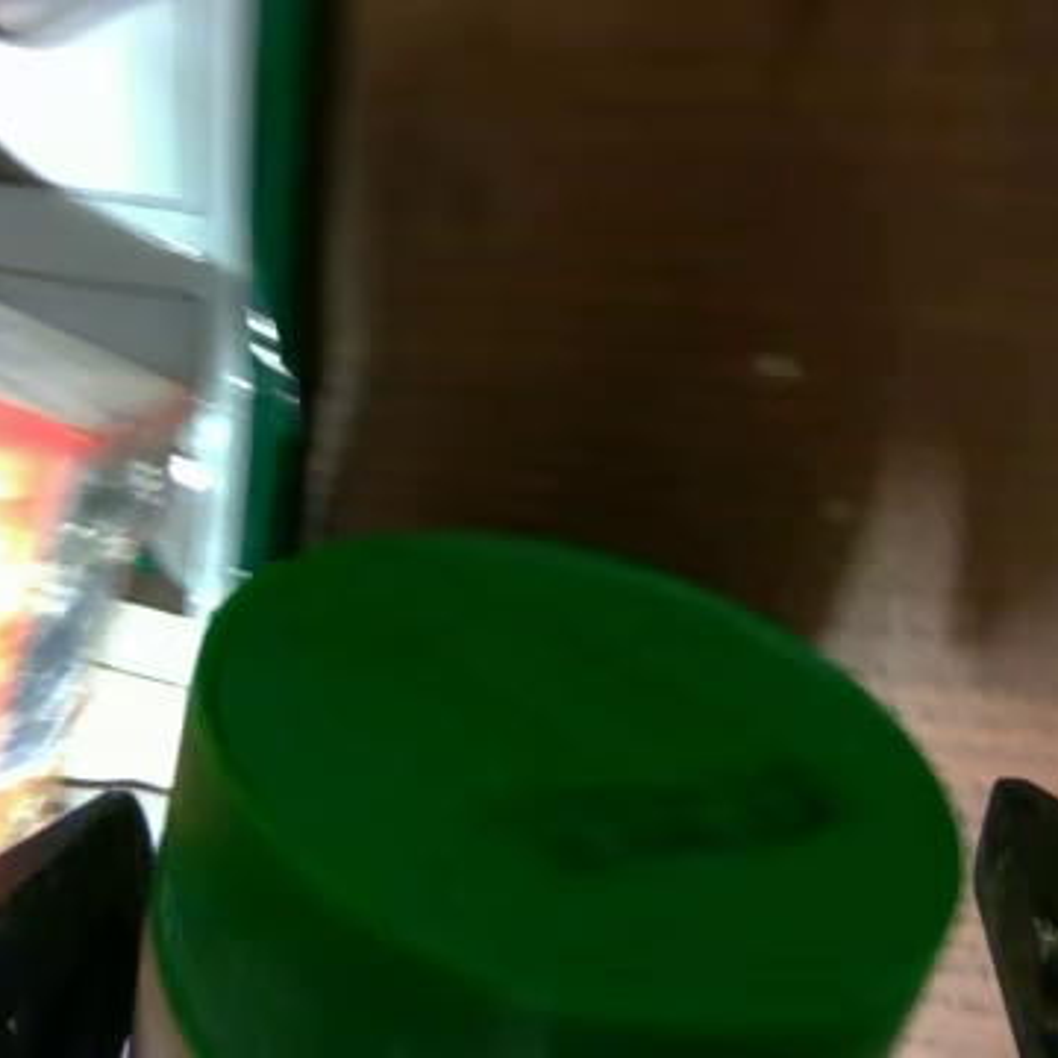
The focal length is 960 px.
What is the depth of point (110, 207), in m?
0.097
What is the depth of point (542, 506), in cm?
11.4
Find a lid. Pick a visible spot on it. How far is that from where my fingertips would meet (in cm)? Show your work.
Where the fingertips would meet: pixel (547, 874), depth ≈ 9.5 cm
Lid: pixel (562, 824), depth ≈ 6.7 cm
Ahead = object depth - fingertip depth = 6.7 - 9.5 = -2.8 cm
Right of the fingertips ≈ 0.1 cm
Down from the fingertips ≈ -1.4 cm
Distance = sqrt(ahead^2 + right^2 + down^2) = sqrt((-2.8)^2 + 0.1^2 + (-1.4)^2) = 3.1 cm
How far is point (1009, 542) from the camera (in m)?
0.107
